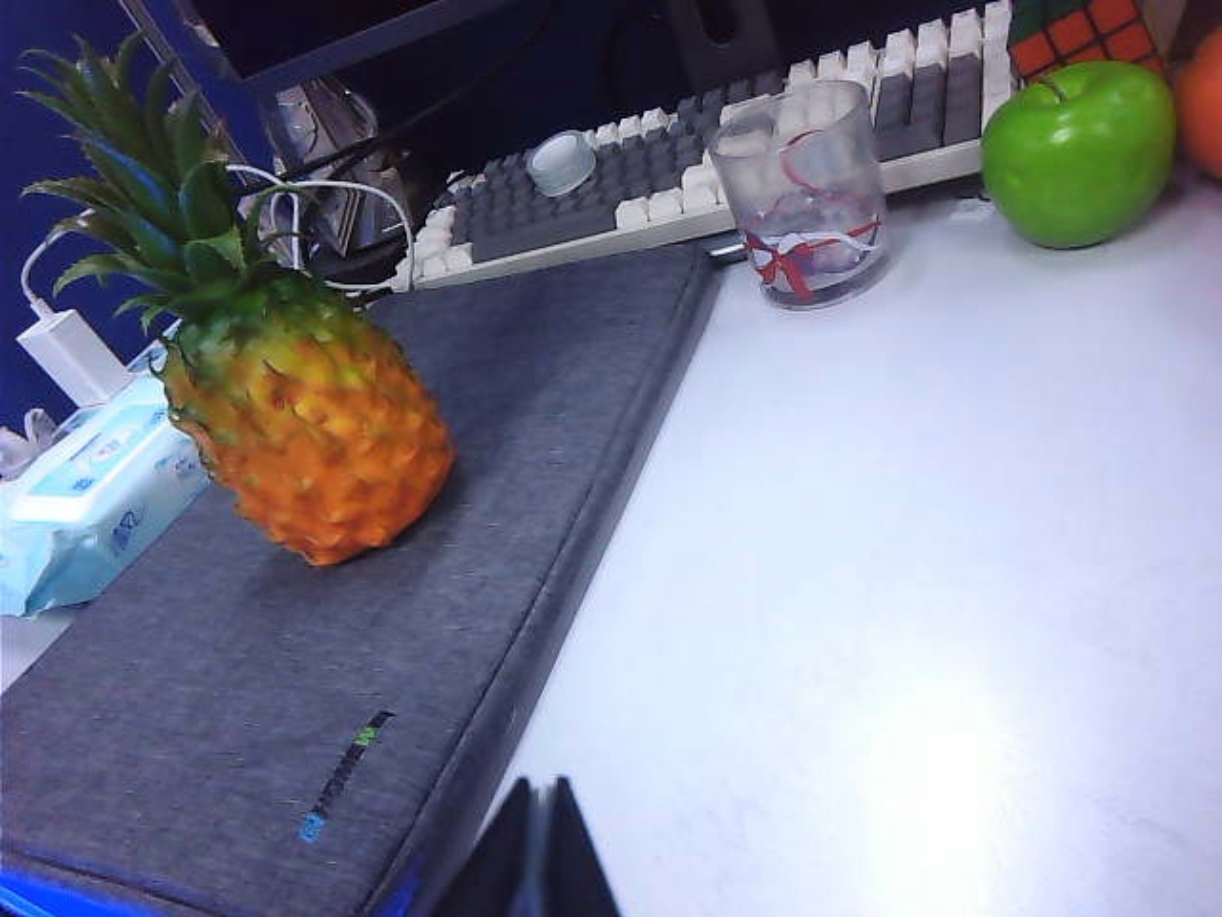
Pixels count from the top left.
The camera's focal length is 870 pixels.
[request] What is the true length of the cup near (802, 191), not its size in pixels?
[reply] ~114 mm.
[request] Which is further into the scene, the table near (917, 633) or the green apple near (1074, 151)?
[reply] The green apple.
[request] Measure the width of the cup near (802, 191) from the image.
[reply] ~72 mm.
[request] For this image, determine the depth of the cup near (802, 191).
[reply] ~417 mm.
